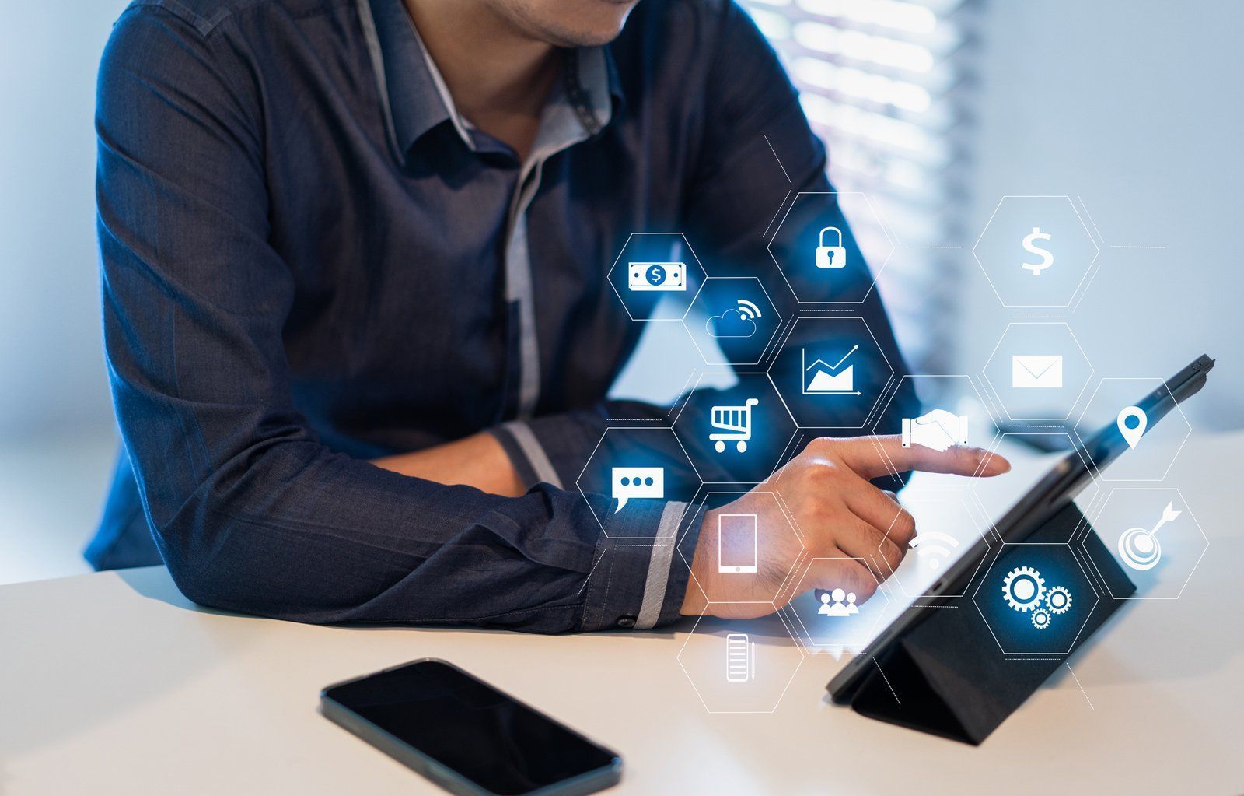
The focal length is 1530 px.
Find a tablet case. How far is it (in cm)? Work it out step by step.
Position in the image: (973, 660)
Edges: (881, 720), (1112, 559)
Size in pixels = sqrt((1112 - 881)^2 + (720 - 559)^2) = 282 px
Real size: about 14.0 cm
Depth = focal length * real size / size in pixels = 1530 * 14.0 / 282 = 76.0 cm
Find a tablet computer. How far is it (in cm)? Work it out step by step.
Position in the image: (1028, 516)
Edges: (830, 692), (1210, 359)
Size in pixels = sqrt((1210 - 830)^2 + (692 - 359)^2) = 505 px
Real size: about 24.7 cm
Depth = focal length * real size / size in pixels = 1530 * 24.7 / 505 = 74.8 cm
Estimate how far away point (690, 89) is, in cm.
120.5
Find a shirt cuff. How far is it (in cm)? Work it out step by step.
Position in the image: (642, 568)
Edges: (602, 629), (684, 503)
Size in pixels = sqrt((684 - 602)^2 + (629 - 503)^2) = 150 px
Real size: about 8.4 cm
Depth = focal length * real size / size in pixels = 1530 * 8.4 / 150 = 85.7 cm
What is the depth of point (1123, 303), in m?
1.06
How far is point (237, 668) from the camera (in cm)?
81.2
